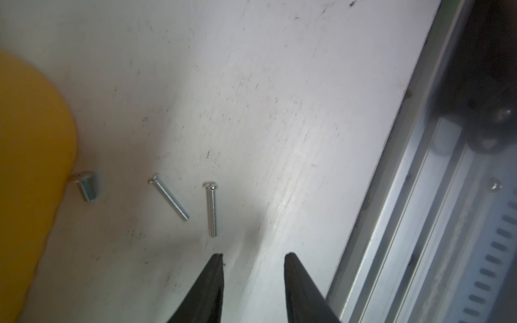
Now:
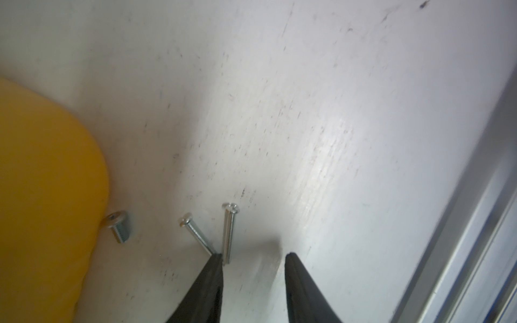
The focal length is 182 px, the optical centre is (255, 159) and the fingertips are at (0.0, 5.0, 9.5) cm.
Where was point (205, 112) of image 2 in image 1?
[173, 80]
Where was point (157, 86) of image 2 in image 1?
[127, 54]
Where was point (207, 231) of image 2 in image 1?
[175, 191]
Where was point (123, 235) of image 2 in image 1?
[90, 194]
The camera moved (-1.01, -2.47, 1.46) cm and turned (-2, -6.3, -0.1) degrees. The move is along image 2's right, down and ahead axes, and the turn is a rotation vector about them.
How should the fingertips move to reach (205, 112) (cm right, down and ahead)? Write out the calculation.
Same point in image 1: (173, 80)
Lens distortion: small
With the camera's turn undone = (173, 80) rotated by (2, 6.3, 0.1) degrees = (195, 76)
Shift in y = 76 - 112 = -36 px
Pixels from centre = 76 - 159 = -83 px
Depth = (focal length * move down - pixels from centre * move ahead) / shift = (182 * (-2.47) - (-83) * 1.46) / (-36) = (-449.54 - (-121.18)) / (-36) = -328.36 / (-36) = 9.1 cm
Right of the camera: about -2.6 cm
Down from the camera: about -2.2 cm
Offset = (right, down, depth) - fingertips = (-2.6, -2.2, 9.1) - (0.0, 5.0, 9.5) = (-2.6, -7.2, -0.4) cm
Between the fingers? no
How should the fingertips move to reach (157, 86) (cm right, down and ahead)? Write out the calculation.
Same point in image 1: (127, 54)
Lens distortion: small
With the camera's turn undone = (127, 54) rotated by (2, 6.3, 0.1) degrees = (153, 53)
Shift in y = 53 - 86 = -33 px
Pixels from centre = 53 - 159 = -106 px
Depth = (focal length * move down - pixels from centre * move ahead) / shift = (182 * (-2.47) - (-106) * 1.46) / (-33) = (-449.54 - (-154.76)) / (-33) = -294.78 / (-33) = 8.9 cm
Right of the camera: about -4.9 cm
Down from the camera: about -3.4 cm
Offset = (right, down, depth) - fingertips = (-4.9, -3.4, 8.9) - (0.0, 5.0, 9.5) = (-4.9, -8.4, -0.6) cm
Between the fingers? no
